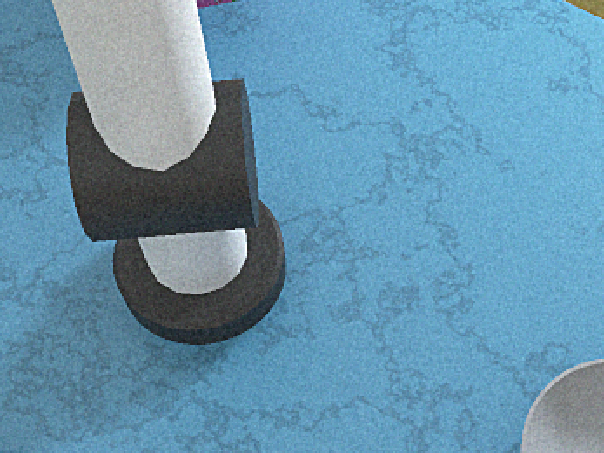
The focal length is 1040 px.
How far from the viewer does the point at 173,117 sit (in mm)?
635

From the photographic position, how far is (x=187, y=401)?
79.3cm

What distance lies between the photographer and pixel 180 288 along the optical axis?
794mm

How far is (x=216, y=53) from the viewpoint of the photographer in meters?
0.966

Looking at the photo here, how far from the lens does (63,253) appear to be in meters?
0.867

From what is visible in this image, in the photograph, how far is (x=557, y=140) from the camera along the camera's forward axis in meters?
0.892
